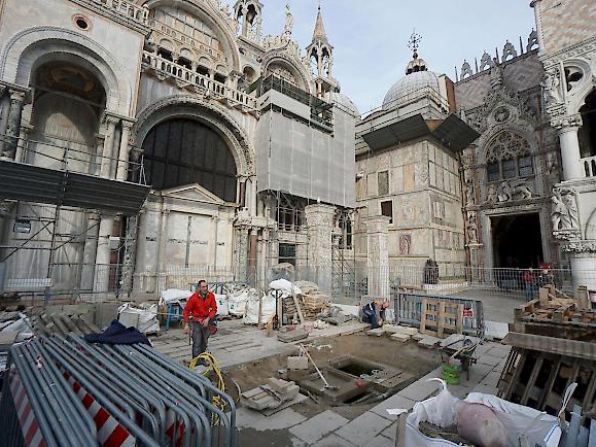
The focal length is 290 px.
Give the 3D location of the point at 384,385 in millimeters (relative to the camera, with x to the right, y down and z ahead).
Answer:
(1680, 3151, 5655)

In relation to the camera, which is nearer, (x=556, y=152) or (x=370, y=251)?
(x=370, y=251)

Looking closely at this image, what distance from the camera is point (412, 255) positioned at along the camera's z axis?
19639 mm

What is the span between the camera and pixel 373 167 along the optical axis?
23.4 meters

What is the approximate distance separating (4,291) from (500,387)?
14.0m

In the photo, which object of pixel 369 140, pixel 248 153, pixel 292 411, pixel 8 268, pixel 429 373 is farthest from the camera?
pixel 369 140

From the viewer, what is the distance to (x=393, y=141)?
71.2 ft

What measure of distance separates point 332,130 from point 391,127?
413cm

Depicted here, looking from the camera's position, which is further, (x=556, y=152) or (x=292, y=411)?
(x=556, y=152)

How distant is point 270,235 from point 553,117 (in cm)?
1647

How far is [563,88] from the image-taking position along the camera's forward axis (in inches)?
592

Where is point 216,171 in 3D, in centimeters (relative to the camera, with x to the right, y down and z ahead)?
(-483, -309, 1703)

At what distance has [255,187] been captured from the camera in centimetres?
1791

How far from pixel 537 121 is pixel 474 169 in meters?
4.75

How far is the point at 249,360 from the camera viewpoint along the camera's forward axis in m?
6.62

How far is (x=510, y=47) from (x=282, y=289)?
98.0ft

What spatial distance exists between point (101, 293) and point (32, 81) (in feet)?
29.8

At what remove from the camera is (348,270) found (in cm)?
2141

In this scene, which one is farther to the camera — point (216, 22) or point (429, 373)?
point (216, 22)

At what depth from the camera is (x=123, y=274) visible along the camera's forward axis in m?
12.3

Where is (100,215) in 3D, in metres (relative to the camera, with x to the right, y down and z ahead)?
(-8.05, -0.32, 11.57)

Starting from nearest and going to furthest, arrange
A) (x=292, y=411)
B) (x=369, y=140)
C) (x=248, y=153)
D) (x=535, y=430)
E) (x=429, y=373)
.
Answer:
(x=535, y=430)
(x=292, y=411)
(x=429, y=373)
(x=248, y=153)
(x=369, y=140)

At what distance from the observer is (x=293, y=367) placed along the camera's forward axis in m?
6.11
